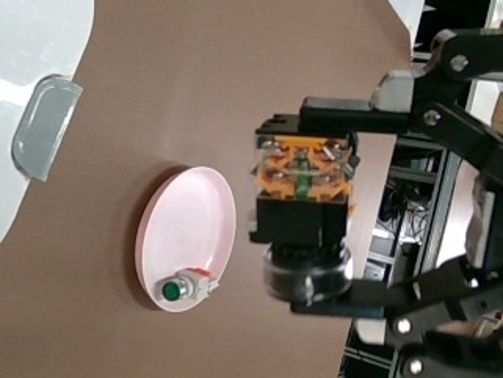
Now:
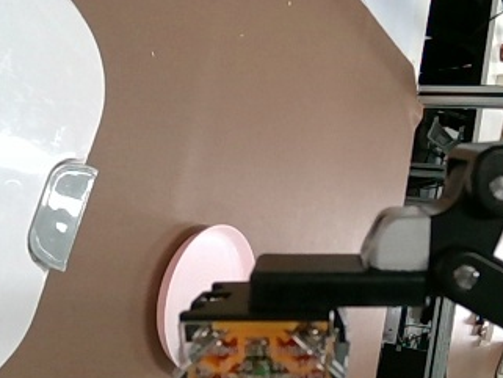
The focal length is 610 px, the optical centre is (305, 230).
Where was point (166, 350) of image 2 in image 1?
[143, 281]
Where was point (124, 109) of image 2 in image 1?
[115, 42]
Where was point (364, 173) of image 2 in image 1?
hidden
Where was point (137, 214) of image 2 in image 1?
[121, 147]
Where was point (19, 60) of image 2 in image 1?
out of view
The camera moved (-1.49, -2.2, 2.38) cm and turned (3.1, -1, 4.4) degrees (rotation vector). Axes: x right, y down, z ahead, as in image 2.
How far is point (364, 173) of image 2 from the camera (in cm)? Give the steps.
In image 1: hidden, so can't triangulate
Estimated depth: about 112.3 cm
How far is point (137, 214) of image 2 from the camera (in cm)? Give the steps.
In image 1: (121, 147)
Lens distortion: small
Corrected for the turn = (121, 147) rotated by (-3.1, 1, -4.4) degrees = (129, 194)
Parallax in y = 194 - 214 = -20 px
Pixels from centre = 194 - 230 = -36 px
Depth = (focal length * move down - pixels from centre * move ahead) / parallax = (610 * (-2.2) - (-36) * 2.38) / (-20) = (-1342 - (-85.68)) / (-20) = -1256.32 / (-20) = 62.8 cm
